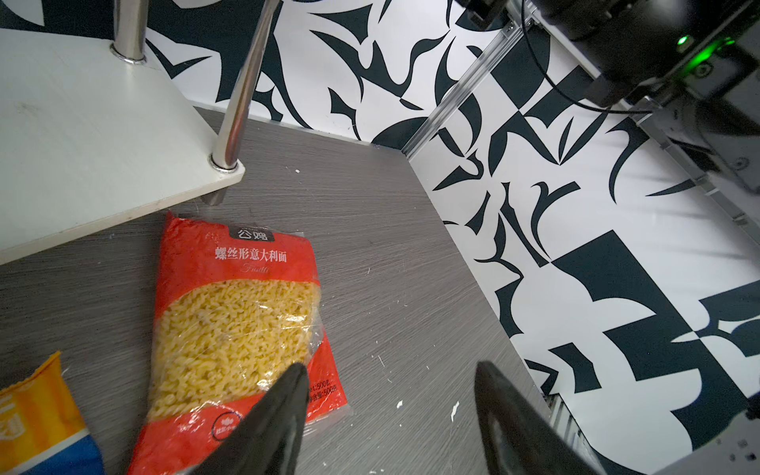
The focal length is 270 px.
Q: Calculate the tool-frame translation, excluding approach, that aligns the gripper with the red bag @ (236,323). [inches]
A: left by 5.8 / down by 4.2
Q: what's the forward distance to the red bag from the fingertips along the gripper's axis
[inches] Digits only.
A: 5.1
